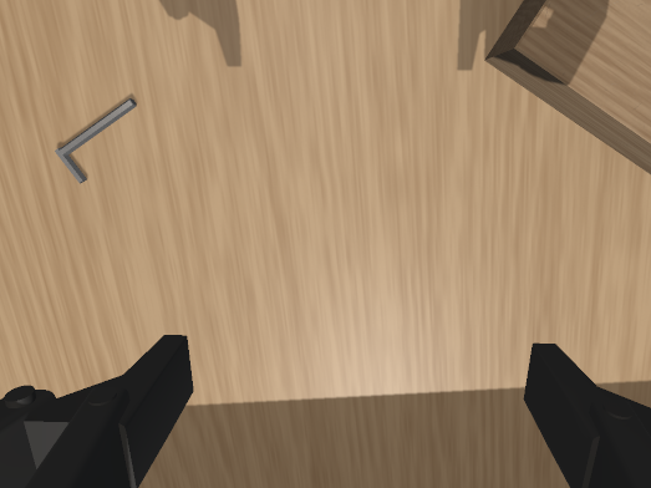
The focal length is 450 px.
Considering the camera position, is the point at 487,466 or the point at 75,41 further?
the point at 487,466

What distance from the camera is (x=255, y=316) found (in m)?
0.220

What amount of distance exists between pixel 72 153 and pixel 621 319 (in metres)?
0.260

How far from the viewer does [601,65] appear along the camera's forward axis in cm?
13.9

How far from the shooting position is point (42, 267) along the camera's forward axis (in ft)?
0.728

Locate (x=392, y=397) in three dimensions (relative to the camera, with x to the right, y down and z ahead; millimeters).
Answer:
(34, 77, 227)

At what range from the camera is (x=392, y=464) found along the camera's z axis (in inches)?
9.40

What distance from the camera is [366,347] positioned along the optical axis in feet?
0.722

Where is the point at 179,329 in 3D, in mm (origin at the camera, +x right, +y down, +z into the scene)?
(-71, 42, 226)

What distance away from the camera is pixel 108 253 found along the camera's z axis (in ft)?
0.712

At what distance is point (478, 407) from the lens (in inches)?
8.84

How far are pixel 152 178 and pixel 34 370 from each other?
122 mm

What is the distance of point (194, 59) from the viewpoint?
7.41 inches

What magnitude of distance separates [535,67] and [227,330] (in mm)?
173

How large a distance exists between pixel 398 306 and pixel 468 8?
5.12 inches
